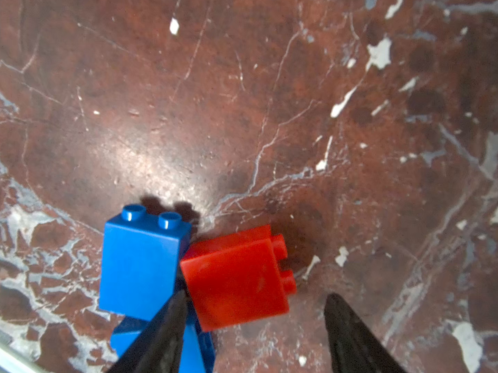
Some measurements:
If you read the image row by row starting at the top edge, which of the blue brick at (x=146, y=241) or the marble comes up first? -> the marble
In image coordinates where y increases downward, which object has the smaller y value: the blue brick at (x=146, y=241) or the marble? -> the marble
Which side of the marble would you tap to send it away from the middle of the picture, left or right? -> left
To help a person at the camera spot the marble, should I tell them it's right or left of the blue brick at (x=146, y=241)? -> right
